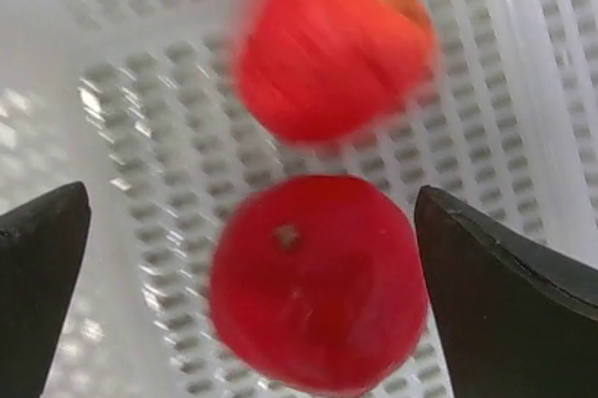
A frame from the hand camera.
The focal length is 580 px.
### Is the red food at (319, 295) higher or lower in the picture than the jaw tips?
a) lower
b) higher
a

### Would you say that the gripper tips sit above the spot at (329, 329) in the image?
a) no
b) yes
b

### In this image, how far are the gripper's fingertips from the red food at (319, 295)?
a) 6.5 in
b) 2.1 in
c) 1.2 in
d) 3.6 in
b

